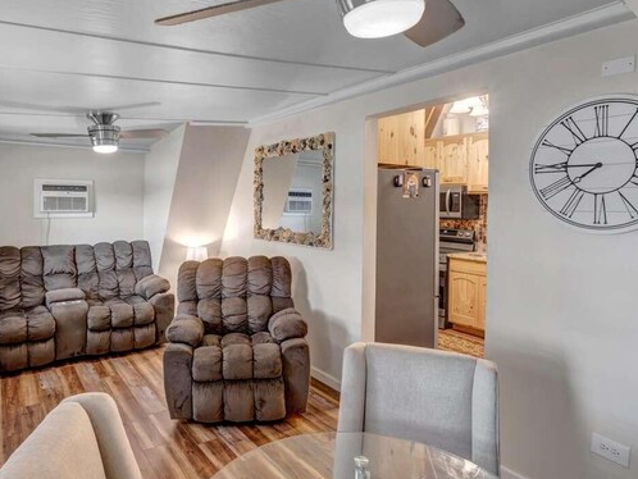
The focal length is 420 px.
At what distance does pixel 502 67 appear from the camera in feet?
7.66

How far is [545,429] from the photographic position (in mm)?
2281

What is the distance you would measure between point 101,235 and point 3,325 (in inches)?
73.9

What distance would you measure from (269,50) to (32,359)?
3523mm

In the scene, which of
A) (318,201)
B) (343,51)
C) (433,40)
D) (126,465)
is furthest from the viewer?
(318,201)

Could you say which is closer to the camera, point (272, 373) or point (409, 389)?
point (409, 389)

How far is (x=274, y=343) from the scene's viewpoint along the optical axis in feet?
10.3

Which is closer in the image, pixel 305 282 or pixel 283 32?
pixel 283 32

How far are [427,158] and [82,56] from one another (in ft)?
14.5

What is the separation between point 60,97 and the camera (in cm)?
291

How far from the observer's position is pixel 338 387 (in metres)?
3.55

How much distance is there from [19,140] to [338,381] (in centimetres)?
434

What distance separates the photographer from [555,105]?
7.03 feet

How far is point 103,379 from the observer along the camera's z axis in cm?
366

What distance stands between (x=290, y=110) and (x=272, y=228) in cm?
116

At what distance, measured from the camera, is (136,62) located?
2242 millimetres

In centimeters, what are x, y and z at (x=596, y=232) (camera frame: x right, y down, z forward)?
(125, -4, 205)

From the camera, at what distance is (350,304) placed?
10.9 ft

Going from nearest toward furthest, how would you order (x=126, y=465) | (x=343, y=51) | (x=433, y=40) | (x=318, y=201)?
(x=126, y=465)
(x=433, y=40)
(x=343, y=51)
(x=318, y=201)

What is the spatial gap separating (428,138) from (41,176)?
4.87 metres

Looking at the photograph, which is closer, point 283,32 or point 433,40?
point 433,40

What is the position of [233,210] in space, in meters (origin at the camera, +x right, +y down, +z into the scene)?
(-1.02, -0.35, 4.95)

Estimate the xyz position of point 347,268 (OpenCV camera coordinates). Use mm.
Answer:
(214, 219, 3340)
